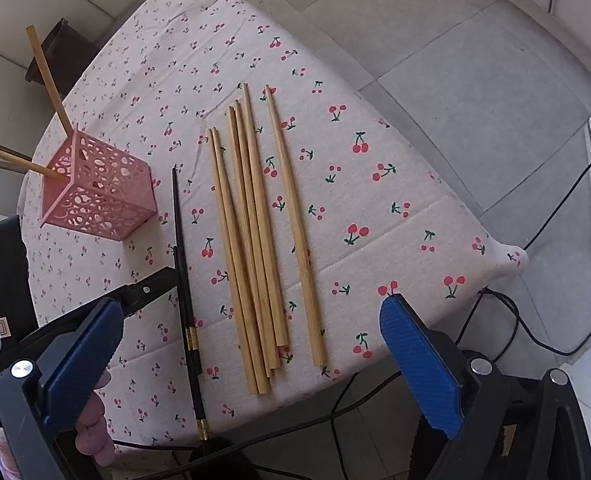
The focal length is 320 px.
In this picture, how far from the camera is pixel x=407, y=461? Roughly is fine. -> about 38 cm
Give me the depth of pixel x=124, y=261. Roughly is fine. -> about 31 cm
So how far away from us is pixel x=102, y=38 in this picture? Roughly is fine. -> about 92 cm
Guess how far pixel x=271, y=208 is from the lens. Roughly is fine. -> about 25 cm
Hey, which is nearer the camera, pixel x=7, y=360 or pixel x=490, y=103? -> pixel x=7, y=360
